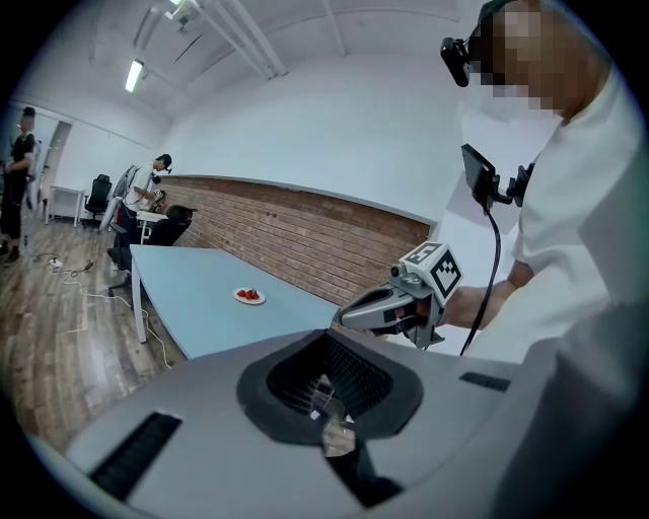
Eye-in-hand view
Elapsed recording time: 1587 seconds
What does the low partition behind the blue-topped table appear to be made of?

Brown brick

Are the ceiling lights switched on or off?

The ceiling lights are switched on.

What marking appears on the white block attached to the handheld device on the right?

The block bears black-and-white square fiducial markers resembling a coarse pixel code.

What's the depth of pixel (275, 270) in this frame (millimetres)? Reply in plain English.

Looks like 1110 mm.

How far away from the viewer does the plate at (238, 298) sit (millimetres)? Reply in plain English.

About 613 mm from the camera.

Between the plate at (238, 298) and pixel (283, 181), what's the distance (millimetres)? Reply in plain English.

The distance is about 769 mm.

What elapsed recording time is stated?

The stated elapsed recording time is 1587 seconds.

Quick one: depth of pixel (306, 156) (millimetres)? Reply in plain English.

894 mm from the camera.

